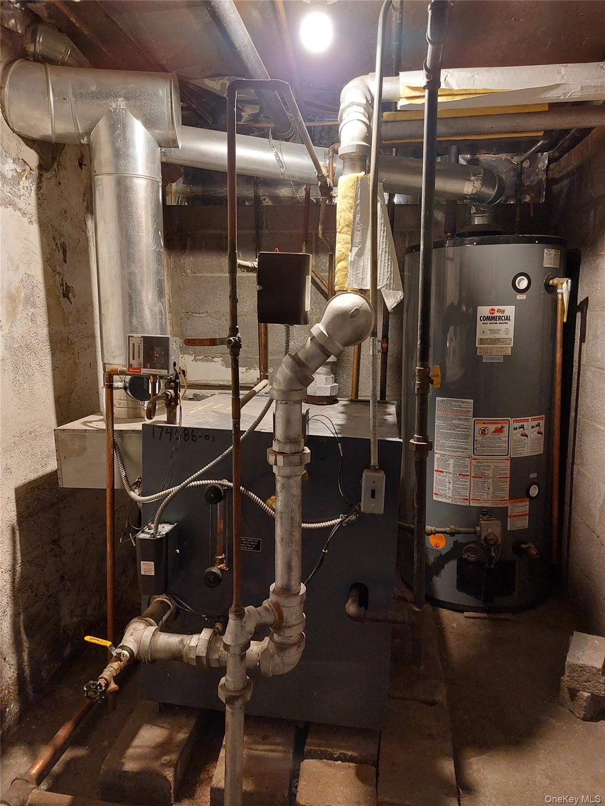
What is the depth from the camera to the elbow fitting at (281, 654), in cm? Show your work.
Edge pixels: (260, 654), (302, 654)
True size parallel to the image plane ~ 9.7 cm
Apparent size = 302 - 260 = 42 px
Focal length ~ 560 px
Distance = focal length * true size / apparent size = 560 * 9.7 / 42 = 129.3 cm
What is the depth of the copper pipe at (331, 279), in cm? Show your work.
Edge pixels: (331, 252), (330, 298)
True size parallel to the image plane ~ 19.0 cm
Apparent size = sqrt((331 - 330)**2 + (298 - 252)**2) = 46 px
Distance = focal length * true size / apparent size = 560 * 19.0 / 46 = 231.3 cm
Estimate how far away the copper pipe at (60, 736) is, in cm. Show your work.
Edge pixels: (90, 698), (30, 781)
True size parallel to the image plane ~ 26.8 cm
Apparent size = sqrt((90 - 30)**2 + (781 - 698)**2) = 102 px
Distance = focal length * true size / apparent size = 560 * 26.8 / 102 = 147.1 cm
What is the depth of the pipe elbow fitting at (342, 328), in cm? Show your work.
Edge pixels: (317, 343), (368, 300)
True size parallel to the image plane ~ 14.7 cm
Apparent size = sqrt((368 - 317)**2 + (343 - 300)**2) = 67 px
Distance = focal length * true size / apparent size = 560 * 14.7 / 67 = 122.9 cm
